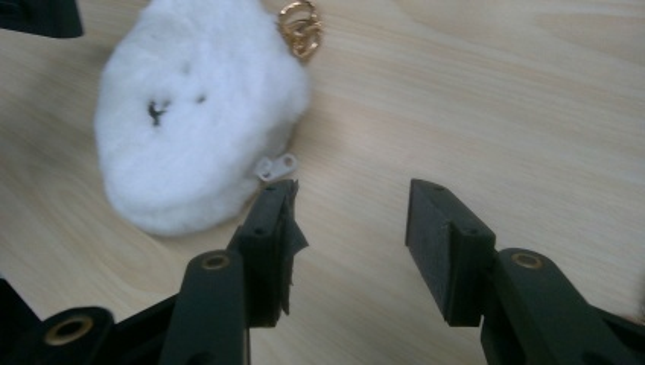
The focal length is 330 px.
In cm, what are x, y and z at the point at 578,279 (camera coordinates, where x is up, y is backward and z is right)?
(-3.4, -11.7, 9.2)

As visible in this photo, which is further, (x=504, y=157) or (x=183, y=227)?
(x=183, y=227)

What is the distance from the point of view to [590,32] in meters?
0.141

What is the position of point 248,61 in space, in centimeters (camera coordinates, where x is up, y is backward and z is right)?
(5.7, -15.6, -3.5)

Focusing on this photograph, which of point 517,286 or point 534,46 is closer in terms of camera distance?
point 517,286

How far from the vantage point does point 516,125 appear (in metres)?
0.140

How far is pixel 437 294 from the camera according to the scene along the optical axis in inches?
3.15

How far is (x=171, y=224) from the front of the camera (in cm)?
16.2

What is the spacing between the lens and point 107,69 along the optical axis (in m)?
0.200

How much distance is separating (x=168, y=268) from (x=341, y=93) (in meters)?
0.131

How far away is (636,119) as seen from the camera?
0.126 metres

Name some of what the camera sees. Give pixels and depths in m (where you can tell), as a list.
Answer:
- plush (189, 114): 0.169 m
- small clear clip (276, 166)
- gold ring (298, 28)

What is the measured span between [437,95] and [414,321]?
10.1 cm

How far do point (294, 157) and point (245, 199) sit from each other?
0.033m

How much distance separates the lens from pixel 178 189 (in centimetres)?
15.4

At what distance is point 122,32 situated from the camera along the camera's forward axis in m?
0.251

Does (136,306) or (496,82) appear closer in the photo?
(496,82)
